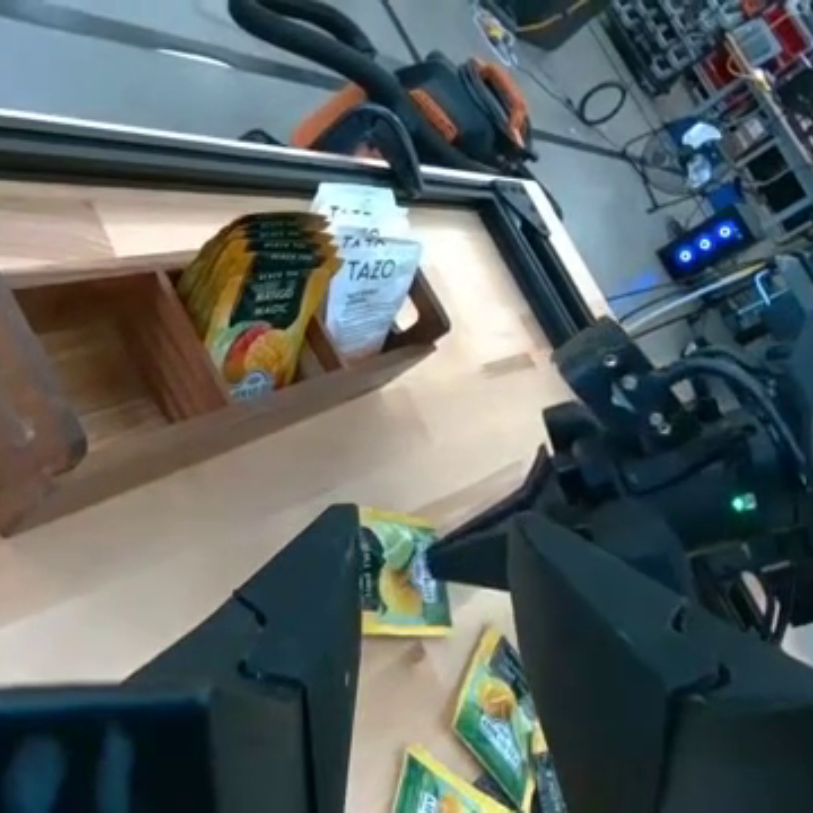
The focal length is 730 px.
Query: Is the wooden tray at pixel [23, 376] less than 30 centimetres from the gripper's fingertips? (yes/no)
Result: yes
